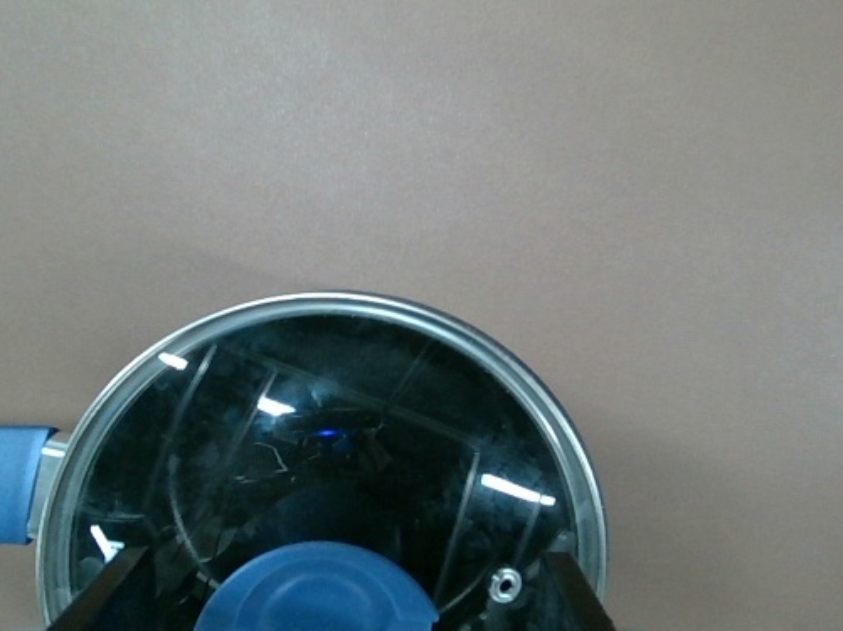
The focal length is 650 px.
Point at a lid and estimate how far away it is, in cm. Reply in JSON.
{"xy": [369, 423], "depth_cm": 20.1}
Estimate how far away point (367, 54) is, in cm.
26.5
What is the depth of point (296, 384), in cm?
20.0
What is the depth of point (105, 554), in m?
0.201
